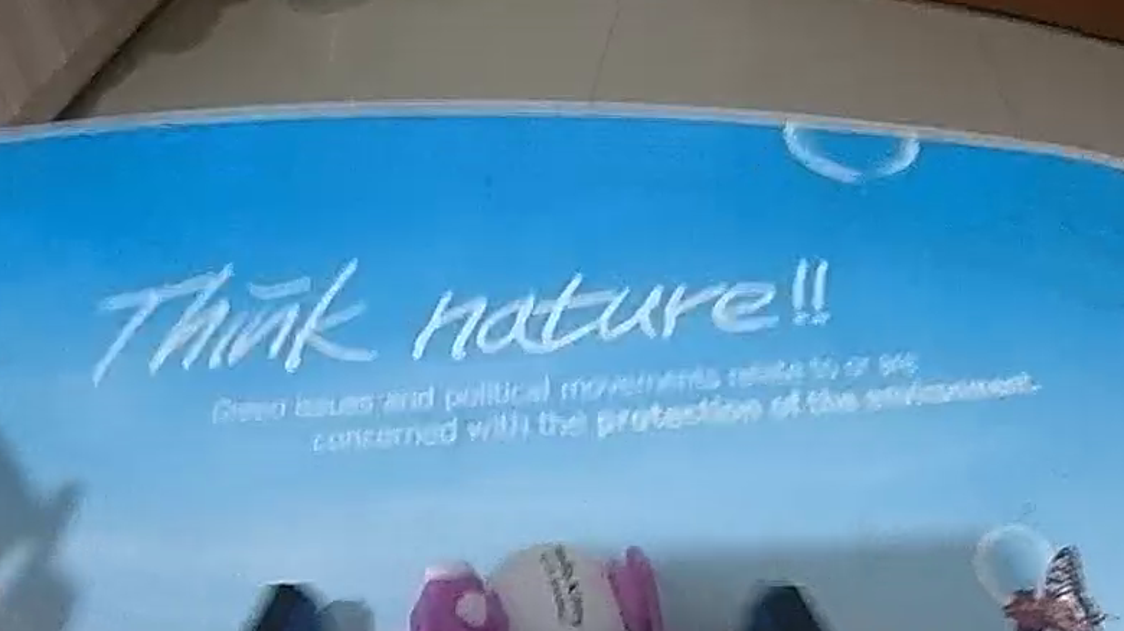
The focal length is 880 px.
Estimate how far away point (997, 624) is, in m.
0.12
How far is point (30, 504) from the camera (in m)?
0.15
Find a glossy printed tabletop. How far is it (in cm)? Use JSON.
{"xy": [675, 218], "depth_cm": 18.9}
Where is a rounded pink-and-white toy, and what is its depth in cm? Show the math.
Pixel: (552, 628)
Endpoints: (411, 625), (662, 625)
Size in the image = 662 − 411 = 251 px
True size ≈ 3.4 cm
Distance = focal length × true size ÷ size in the image = 880 × 3.4 ÷ 251 = 11.9 cm
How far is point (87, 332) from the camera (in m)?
0.18
